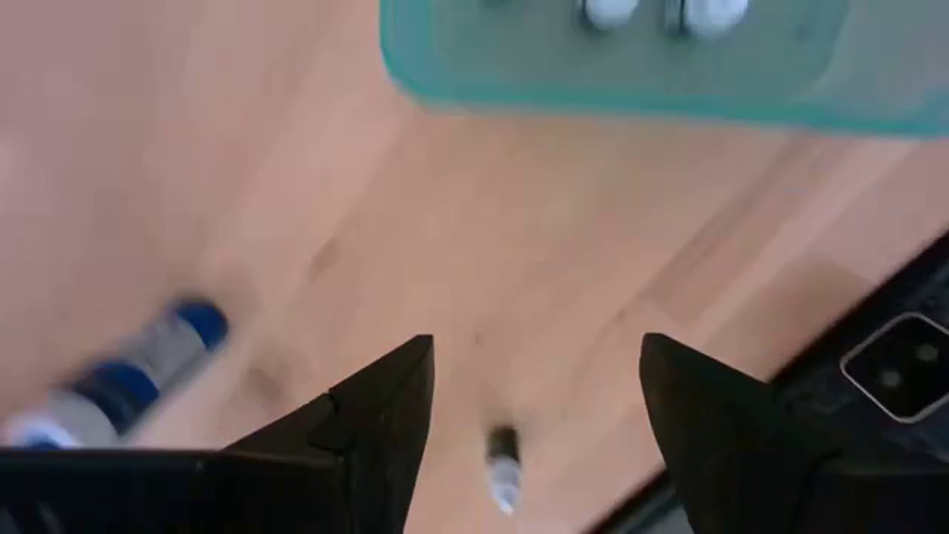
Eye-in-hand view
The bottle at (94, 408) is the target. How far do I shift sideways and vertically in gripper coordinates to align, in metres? 0.152 metres to the left, 0.052 metres down
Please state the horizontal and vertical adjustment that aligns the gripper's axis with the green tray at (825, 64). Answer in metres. 0.138 metres to the right, 0.070 metres up
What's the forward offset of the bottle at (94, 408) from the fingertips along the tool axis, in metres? 0.051 metres
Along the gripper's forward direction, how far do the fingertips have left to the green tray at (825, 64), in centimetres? 12.5 centimetres
